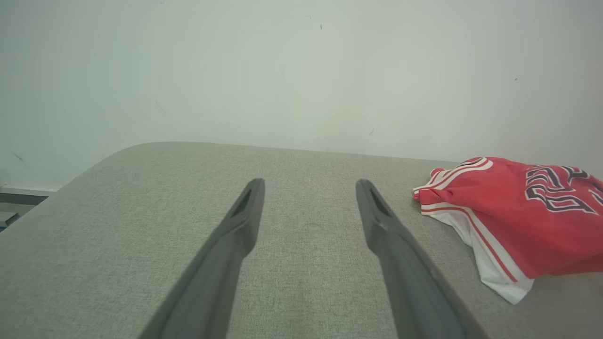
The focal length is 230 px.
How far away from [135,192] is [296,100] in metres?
0.438

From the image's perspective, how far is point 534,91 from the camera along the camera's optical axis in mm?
632

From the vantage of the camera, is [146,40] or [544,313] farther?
[146,40]

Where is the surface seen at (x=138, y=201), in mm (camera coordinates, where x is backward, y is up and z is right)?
(-295, -29, -213)

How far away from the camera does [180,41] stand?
537 mm

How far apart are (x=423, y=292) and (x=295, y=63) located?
608 millimetres

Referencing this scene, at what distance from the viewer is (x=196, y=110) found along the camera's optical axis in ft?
2.022

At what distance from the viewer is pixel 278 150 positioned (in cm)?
46.6

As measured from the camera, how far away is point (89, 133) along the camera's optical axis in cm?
63.2

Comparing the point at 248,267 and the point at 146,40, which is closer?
the point at 248,267

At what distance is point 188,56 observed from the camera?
55.4cm

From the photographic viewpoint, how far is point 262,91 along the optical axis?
0.600m

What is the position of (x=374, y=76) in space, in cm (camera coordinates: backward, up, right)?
(-59.7, 27.1, 19.5)

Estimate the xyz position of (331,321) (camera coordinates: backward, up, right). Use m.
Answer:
(-0.192, -0.121, 0.027)

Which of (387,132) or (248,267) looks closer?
(248,267)

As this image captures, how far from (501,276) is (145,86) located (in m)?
0.786

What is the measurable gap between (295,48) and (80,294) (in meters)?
0.589

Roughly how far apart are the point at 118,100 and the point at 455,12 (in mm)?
892

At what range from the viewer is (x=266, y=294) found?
0.670 feet

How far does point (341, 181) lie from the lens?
1.216 ft

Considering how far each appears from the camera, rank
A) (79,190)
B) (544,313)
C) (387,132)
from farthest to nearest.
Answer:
(387,132)
(79,190)
(544,313)

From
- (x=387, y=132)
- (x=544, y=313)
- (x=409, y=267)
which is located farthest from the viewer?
(x=387, y=132)

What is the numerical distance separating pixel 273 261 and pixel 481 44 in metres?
0.745
